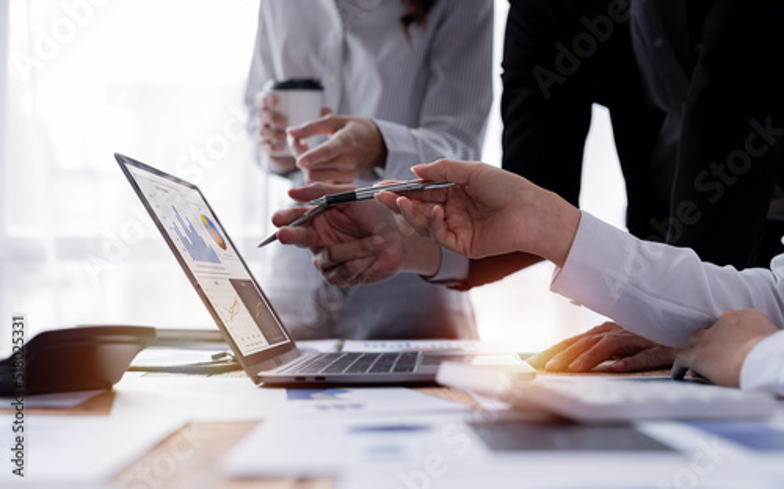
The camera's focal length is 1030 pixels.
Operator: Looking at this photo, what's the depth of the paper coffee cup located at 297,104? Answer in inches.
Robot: 50.7 in
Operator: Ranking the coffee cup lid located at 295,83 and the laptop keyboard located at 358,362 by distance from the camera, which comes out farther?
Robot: the coffee cup lid
